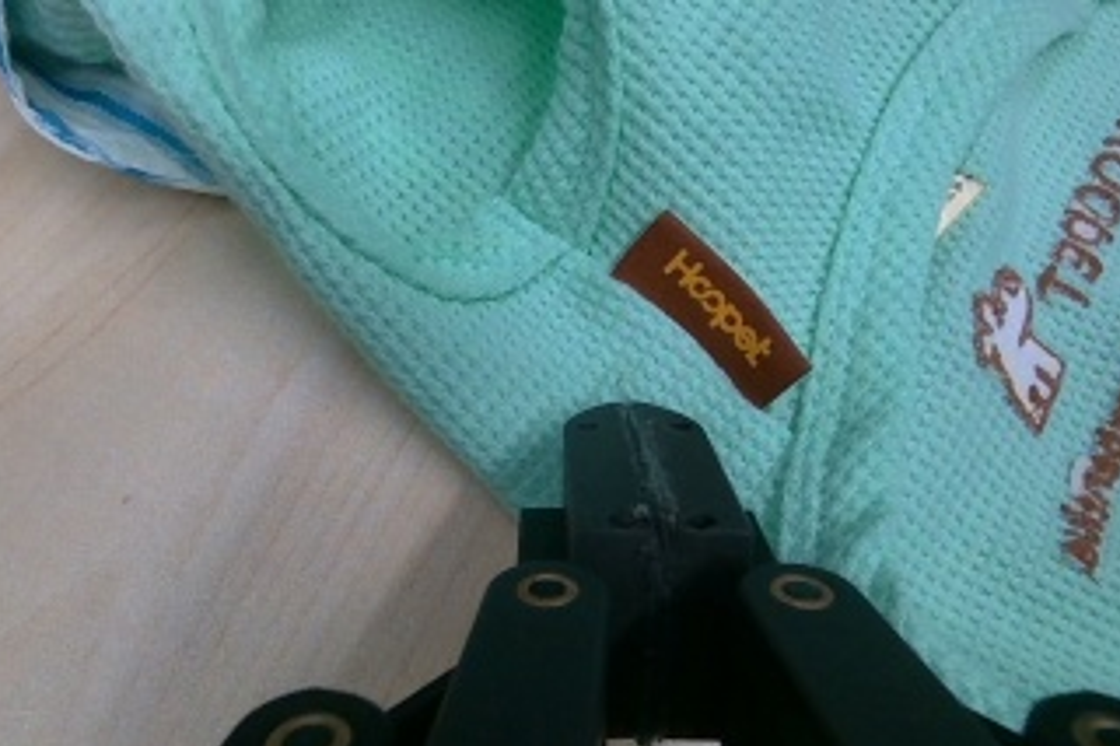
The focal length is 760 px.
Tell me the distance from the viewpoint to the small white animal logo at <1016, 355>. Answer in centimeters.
I'd say 10.6 cm.

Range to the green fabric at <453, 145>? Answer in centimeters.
Its depth is about 10.1 cm.

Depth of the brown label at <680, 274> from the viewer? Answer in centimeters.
I'd estimate 9.7 cm.

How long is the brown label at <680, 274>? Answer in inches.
I make the brown label at <680, 274> about 1.1 in.

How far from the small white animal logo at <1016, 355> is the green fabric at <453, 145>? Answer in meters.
Looks like 0.083 m.

